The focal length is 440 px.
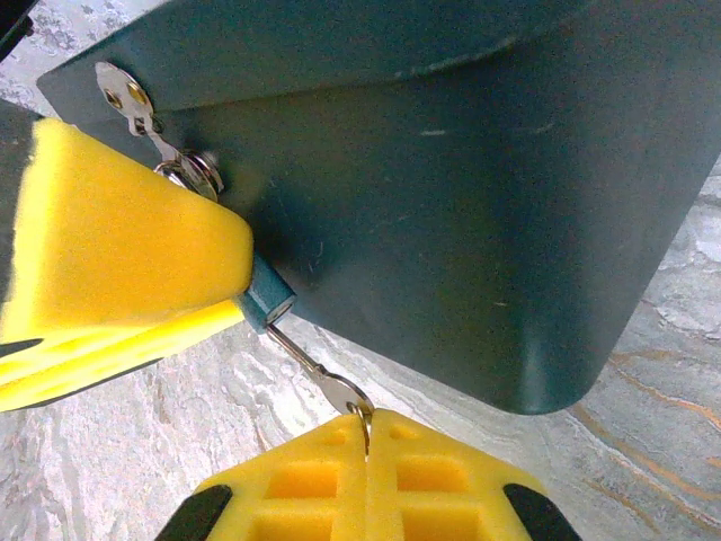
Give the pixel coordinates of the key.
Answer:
[327, 382]

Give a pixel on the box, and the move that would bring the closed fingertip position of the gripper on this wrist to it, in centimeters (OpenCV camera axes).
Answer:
(450, 203), offset (1.0, -4.4, -4.0)

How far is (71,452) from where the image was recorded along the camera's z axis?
30.9 cm

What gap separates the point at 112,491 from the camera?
257 millimetres

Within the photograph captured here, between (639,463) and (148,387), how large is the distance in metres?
0.264

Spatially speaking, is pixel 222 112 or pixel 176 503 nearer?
pixel 222 112

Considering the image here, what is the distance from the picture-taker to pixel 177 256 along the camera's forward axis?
78mm

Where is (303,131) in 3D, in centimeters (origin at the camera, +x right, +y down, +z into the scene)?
(-0.8, -2.0, 6.2)

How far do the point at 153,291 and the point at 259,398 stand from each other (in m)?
0.146

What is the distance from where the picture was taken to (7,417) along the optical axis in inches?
16.43

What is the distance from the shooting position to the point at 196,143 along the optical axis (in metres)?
0.086

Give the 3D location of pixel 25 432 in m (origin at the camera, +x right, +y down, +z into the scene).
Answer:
(-0.291, 0.139, 0.376)

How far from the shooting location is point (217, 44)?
61 millimetres

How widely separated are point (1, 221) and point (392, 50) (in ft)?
0.202

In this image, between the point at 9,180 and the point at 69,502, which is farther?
the point at 69,502

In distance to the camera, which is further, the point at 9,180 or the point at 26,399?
the point at 26,399

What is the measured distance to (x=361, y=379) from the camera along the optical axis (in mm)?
176

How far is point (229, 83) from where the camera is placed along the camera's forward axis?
6.5cm

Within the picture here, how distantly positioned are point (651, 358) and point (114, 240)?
13.1 centimetres
